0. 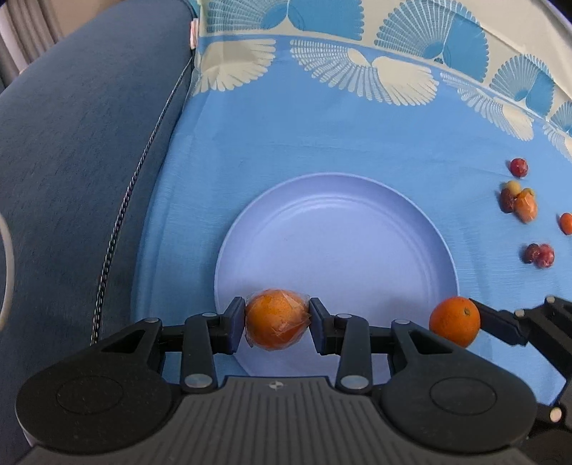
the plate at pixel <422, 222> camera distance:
0.220 m
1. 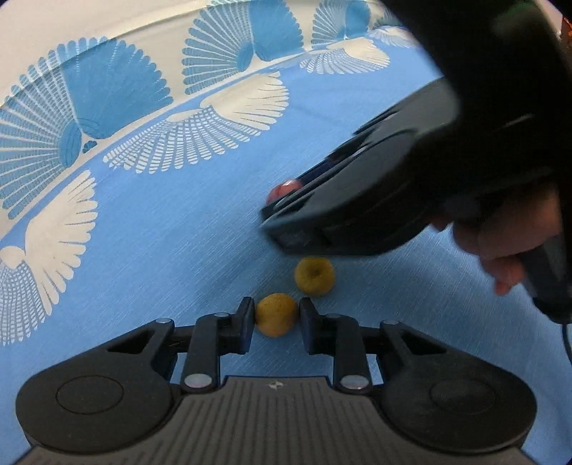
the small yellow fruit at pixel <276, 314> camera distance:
0.137 m
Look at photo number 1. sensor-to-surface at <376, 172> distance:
0.073 m
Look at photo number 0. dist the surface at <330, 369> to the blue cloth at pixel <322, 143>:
0.238 m
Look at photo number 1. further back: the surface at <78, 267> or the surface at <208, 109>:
the surface at <208, 109>
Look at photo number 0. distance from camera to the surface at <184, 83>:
0.324 m
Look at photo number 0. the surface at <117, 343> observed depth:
0.073 m
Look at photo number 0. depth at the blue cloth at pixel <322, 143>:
0.293 m
